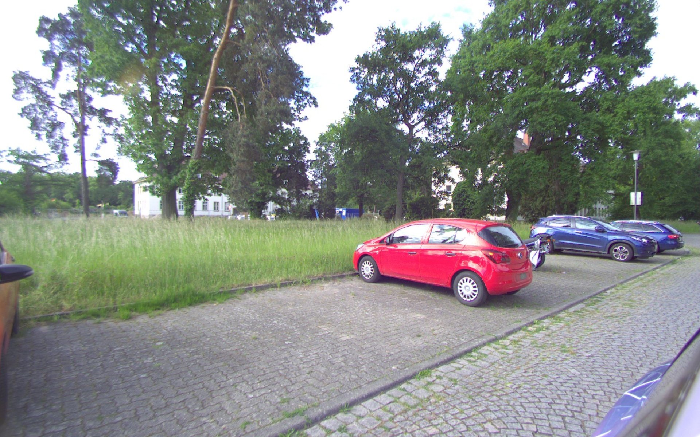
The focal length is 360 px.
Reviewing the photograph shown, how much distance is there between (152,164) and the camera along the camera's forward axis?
28041 mm

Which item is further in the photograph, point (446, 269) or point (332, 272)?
point (332, 272)

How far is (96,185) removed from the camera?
119 ft

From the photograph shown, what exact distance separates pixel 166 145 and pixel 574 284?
24.7m

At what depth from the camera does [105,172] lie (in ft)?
124

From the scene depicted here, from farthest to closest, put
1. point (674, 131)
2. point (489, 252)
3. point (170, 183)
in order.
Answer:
point (674, 131) > point (170, 183) > point (489, 252)

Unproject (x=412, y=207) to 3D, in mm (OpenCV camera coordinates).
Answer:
(7511, -801, 40162)

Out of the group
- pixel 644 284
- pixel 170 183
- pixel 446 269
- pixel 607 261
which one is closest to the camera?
pixel 446 269

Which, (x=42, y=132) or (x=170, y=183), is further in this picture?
(x=42, y=132)

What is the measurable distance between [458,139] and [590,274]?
63.8 feet

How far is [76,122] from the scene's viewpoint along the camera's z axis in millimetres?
38075

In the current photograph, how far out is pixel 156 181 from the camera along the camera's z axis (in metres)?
25.2

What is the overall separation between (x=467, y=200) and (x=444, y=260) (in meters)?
51.2

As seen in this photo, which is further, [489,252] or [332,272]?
[332,272]

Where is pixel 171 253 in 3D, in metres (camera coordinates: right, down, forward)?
(-3.50, 0.76, 7.29)

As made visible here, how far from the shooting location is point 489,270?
611 centimetres

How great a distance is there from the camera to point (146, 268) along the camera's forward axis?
666 centimetres

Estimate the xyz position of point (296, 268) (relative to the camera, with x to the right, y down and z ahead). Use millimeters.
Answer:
(-1116, 1212, 8331)

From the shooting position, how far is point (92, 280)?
19.7ft

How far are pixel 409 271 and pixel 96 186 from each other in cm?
3874

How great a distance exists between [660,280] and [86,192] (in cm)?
4352

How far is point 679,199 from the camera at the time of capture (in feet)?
204

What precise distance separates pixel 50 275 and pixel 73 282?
0.47 metres
